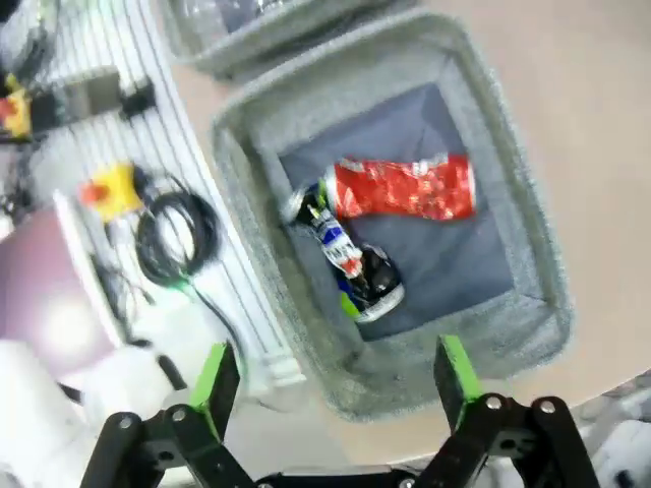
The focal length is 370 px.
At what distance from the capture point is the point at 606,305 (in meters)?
0.30

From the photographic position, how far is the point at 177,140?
0.54m

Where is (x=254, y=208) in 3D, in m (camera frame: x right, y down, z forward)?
(-0.059, -0.035, 0.301)

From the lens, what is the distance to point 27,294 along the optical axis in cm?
56.8

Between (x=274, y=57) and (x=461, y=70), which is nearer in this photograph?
(x=461, y=70)

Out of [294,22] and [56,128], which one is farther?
[56,128]

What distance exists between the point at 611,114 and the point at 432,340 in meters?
0.29

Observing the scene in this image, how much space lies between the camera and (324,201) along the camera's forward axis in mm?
297

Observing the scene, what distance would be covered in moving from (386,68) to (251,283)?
37.4cm

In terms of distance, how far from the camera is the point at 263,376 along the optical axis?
0.58 metres

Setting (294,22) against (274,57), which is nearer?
(294,22)

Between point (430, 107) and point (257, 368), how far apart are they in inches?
18.45

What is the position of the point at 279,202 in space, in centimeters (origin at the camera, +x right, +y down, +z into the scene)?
(-4.6, -4.8, 35.7)

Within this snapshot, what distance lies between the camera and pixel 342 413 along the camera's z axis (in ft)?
1.00

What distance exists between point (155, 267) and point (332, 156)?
1.259 ft

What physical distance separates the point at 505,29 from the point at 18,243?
86.9 cm

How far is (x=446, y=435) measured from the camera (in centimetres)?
37.6

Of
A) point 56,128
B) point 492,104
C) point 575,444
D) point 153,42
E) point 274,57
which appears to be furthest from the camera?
point 153,42

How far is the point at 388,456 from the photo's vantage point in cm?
40.1

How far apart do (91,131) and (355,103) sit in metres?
0.55

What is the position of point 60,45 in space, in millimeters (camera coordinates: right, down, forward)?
(-567, -441, 549)

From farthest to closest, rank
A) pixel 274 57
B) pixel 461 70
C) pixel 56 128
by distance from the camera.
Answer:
pixel 56 128 > pixel 274 57 > pixel 461 70

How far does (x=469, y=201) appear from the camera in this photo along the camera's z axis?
0.916ft
